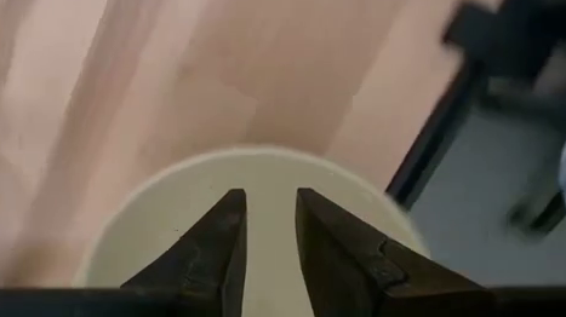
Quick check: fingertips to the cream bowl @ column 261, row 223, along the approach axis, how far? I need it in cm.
9.8 centimetres

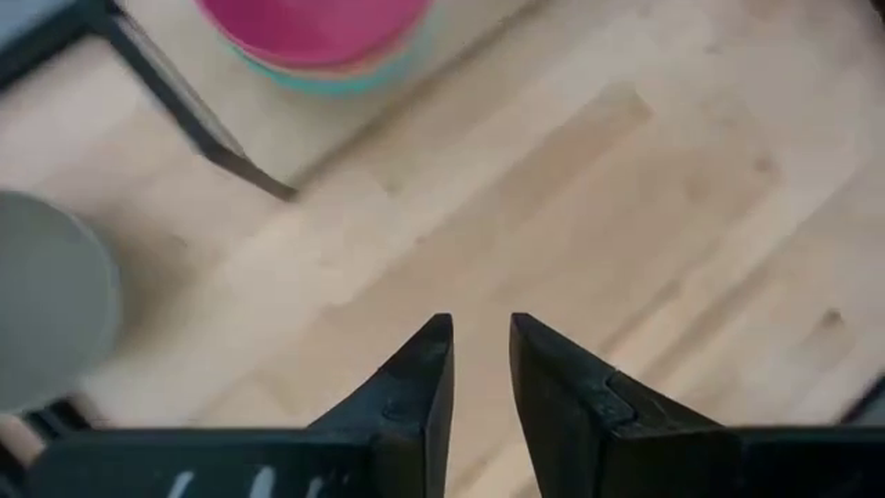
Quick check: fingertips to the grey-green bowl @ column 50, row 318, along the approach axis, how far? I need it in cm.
20.3 centimetres

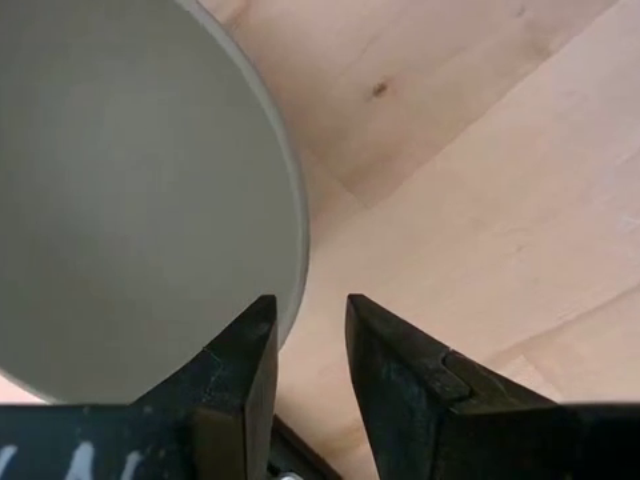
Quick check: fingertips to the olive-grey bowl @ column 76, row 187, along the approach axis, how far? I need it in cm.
9.0 centimetres

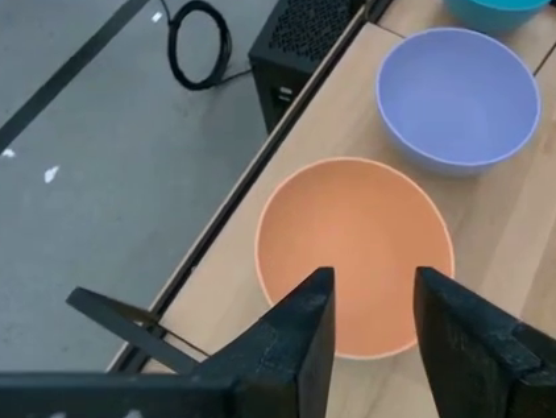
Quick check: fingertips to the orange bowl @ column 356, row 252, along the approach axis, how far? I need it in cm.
23.3 centimetres

